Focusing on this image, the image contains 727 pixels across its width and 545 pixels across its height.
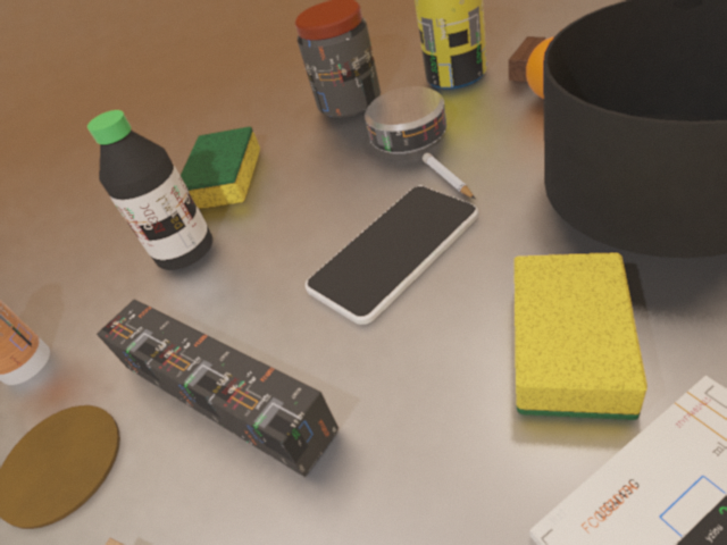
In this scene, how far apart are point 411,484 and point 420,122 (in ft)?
1.17

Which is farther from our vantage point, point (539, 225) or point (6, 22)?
point (6, 22)

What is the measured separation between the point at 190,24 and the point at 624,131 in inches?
36.25

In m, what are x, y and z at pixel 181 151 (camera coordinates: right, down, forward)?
(-0.229, -0.152, 0.685)

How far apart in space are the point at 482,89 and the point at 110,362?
1.595ft

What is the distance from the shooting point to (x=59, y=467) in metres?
0.39

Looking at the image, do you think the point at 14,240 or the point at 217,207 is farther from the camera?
the point at 14,240

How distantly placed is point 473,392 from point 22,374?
369mm

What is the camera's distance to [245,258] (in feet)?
1.68

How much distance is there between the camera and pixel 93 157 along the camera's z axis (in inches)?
28.60

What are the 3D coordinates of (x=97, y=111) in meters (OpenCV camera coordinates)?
(-0.406, -0.245, 0.832)

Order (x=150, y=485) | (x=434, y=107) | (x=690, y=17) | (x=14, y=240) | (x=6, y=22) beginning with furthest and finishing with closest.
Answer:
1. (x=6, y=22)
2. (x=14, y=240)
3. (x=434, y=107)
4. (x=690, y=17)
5. (x=150, y=485)

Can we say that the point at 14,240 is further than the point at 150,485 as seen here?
Yes

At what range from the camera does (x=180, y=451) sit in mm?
379

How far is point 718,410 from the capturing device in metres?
0.31

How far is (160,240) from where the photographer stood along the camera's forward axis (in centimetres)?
49.4

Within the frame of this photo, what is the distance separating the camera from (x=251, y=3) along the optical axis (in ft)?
3.40

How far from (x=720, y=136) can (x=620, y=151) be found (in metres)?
0.06

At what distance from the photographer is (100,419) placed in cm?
40.9

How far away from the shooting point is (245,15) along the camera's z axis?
997 millimetres

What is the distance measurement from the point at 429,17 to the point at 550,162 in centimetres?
25.3

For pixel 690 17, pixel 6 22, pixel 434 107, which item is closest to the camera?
pixel 690 17

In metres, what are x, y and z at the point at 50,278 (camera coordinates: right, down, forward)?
(-0.318, 0.006, 0.555)
